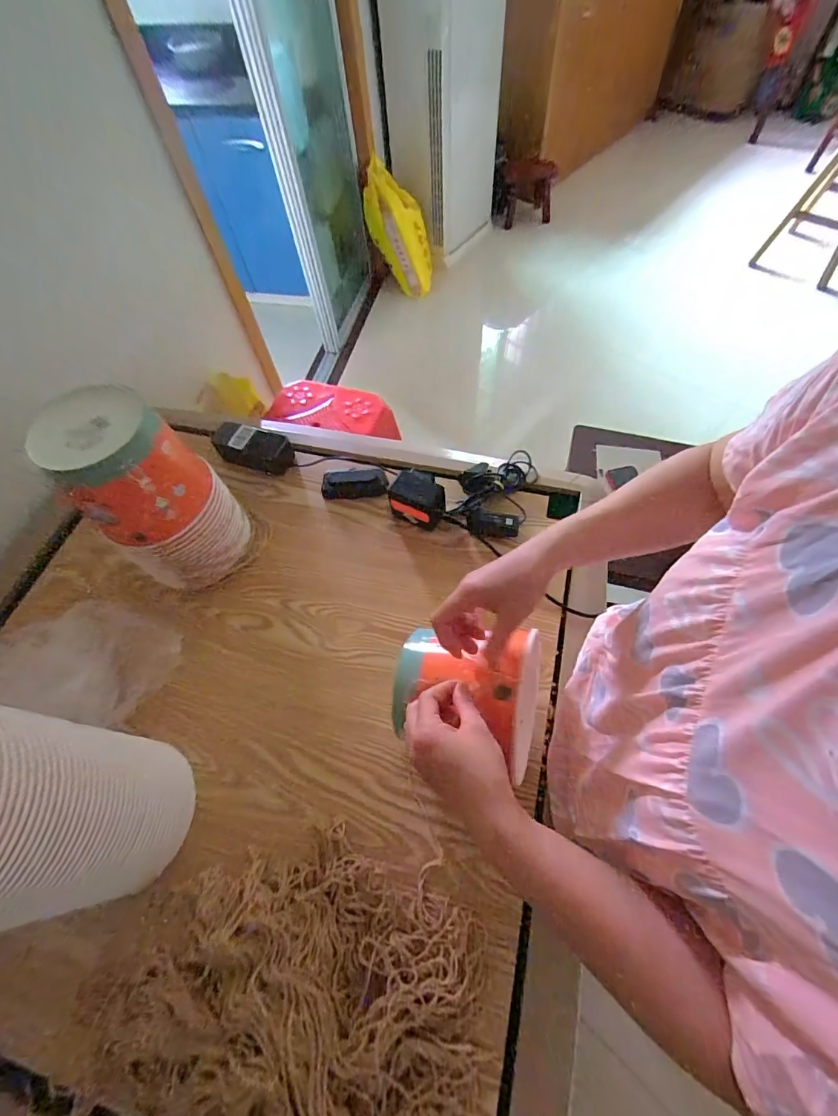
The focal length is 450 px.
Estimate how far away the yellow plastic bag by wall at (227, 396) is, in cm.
114.0
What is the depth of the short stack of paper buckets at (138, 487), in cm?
59.6
